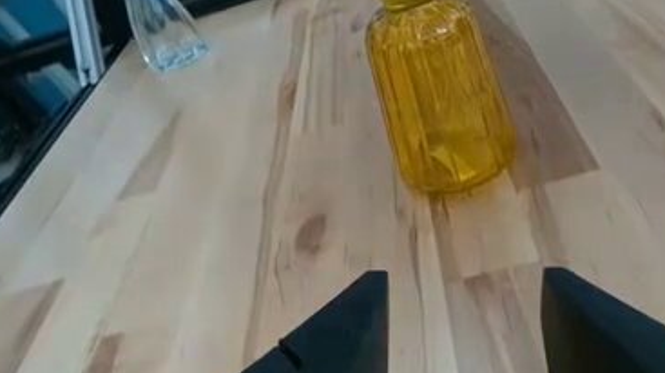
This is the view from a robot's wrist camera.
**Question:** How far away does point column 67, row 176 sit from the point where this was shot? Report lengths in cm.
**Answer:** 49.0 centimeters.

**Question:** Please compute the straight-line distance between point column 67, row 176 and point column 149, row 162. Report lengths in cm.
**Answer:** 7.6 centimeters.

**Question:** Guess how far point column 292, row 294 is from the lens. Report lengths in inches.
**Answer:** 11.4 inches.

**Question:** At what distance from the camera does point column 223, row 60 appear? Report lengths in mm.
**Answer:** 577 millimeters.

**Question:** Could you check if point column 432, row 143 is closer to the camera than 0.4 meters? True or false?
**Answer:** True.

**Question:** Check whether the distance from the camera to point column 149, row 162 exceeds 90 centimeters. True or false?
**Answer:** False.

